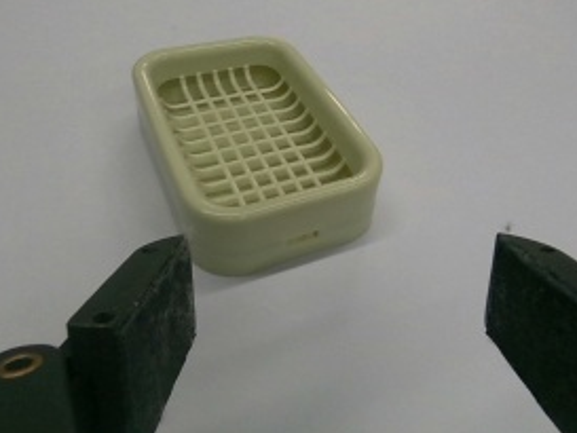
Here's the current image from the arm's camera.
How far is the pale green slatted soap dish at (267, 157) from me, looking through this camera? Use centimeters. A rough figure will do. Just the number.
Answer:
21
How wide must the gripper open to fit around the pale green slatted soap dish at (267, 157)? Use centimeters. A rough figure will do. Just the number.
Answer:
8
